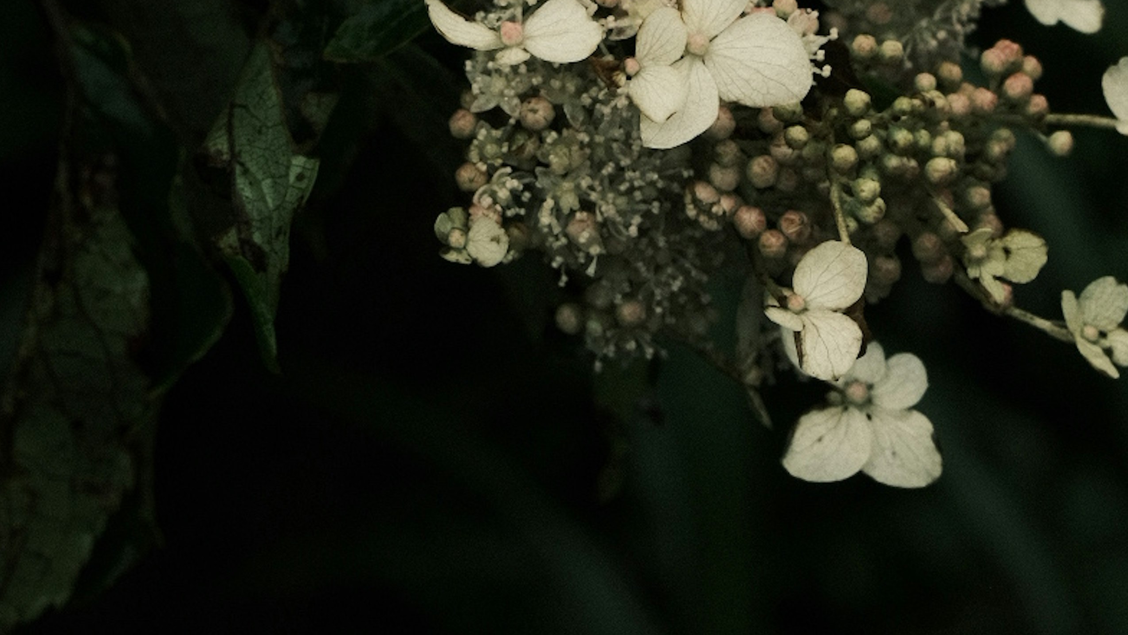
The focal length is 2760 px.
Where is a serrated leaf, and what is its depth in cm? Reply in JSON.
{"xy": [260, 187], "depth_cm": 37.8}
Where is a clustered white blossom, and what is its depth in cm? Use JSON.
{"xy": [738, 33], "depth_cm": 36.0}
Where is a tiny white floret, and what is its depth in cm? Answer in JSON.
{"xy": [712, 49], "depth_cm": 35.9}
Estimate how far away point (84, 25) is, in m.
0.428
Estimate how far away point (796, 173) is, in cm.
37.9
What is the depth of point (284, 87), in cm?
38.4
